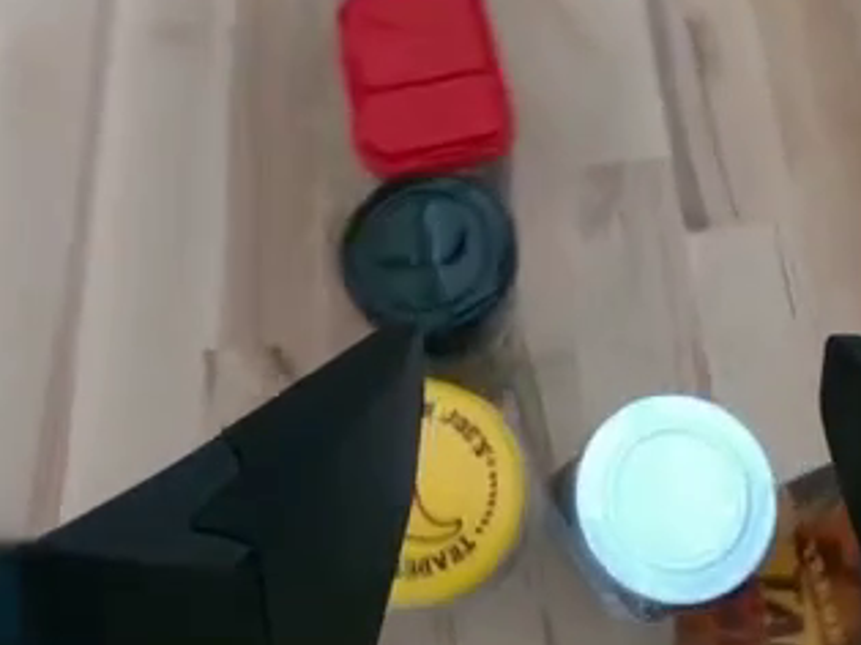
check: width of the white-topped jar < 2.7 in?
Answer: Yep
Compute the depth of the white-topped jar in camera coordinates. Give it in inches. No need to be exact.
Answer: About 8 in
